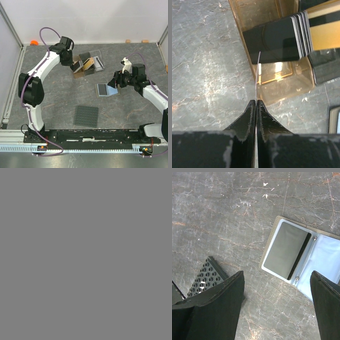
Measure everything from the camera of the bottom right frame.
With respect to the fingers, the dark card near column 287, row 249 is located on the right.
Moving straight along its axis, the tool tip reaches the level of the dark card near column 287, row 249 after 9 cm.
